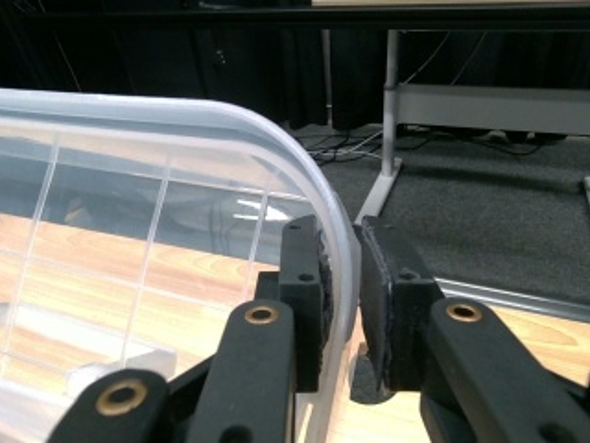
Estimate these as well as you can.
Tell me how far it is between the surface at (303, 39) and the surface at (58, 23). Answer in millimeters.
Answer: ~980 millimeters
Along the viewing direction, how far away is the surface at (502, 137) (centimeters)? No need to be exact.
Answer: 181 centimeters from the camera.
